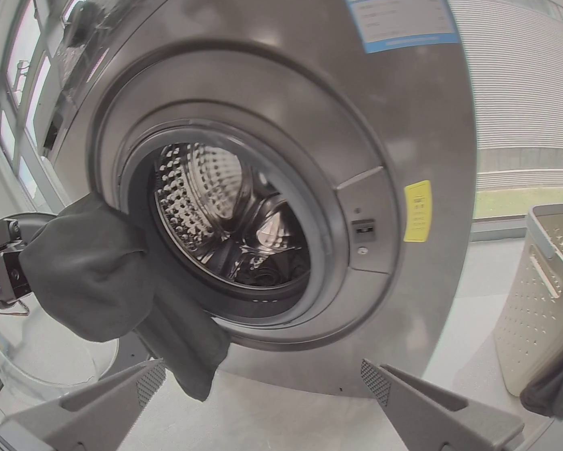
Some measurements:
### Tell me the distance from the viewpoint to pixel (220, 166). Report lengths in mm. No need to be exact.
532 millimetres.

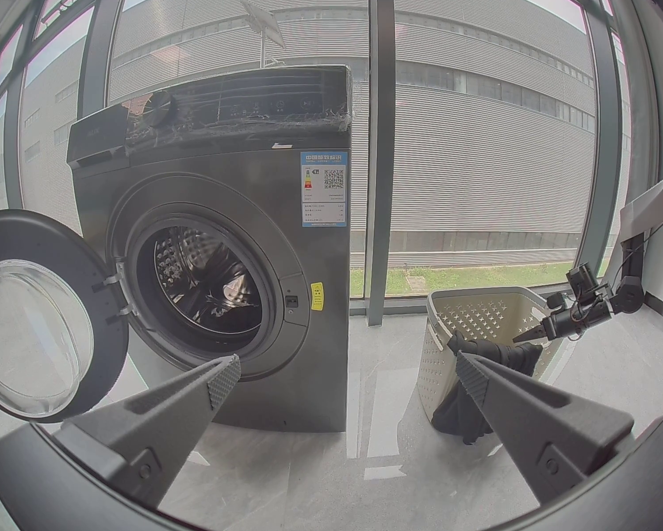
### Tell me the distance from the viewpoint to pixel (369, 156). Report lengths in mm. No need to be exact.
842 millimetres.

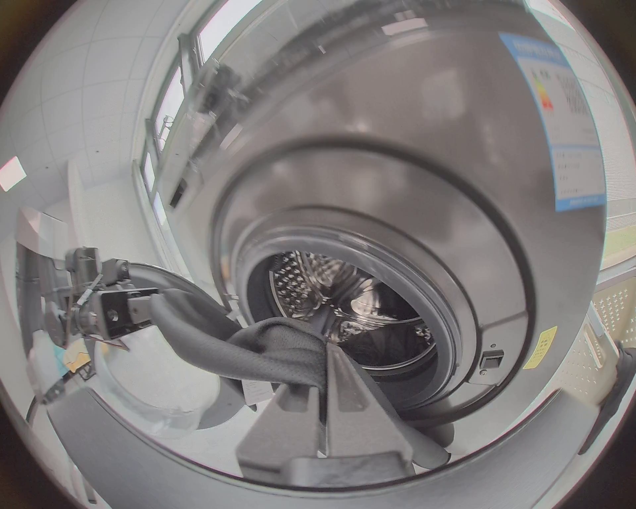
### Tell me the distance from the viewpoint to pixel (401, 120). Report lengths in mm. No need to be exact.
78 millimetres.

